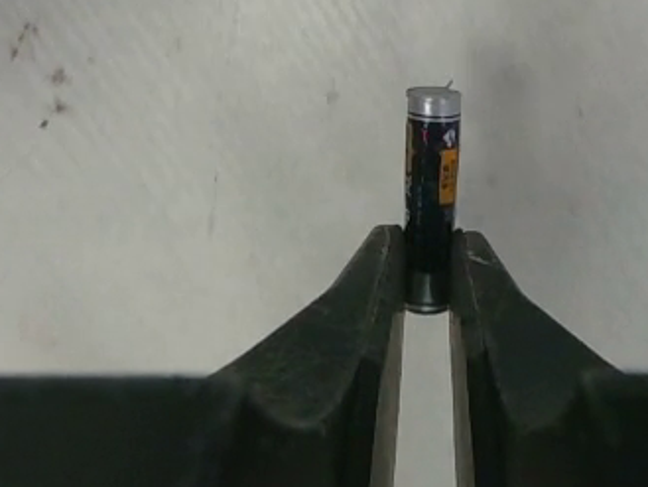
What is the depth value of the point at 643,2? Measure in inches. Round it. 6 in
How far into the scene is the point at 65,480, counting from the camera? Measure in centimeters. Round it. 3 cm
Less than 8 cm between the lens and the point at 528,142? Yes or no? no
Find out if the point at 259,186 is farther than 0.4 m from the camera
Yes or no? no
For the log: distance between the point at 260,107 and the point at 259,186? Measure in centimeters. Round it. 2 cm
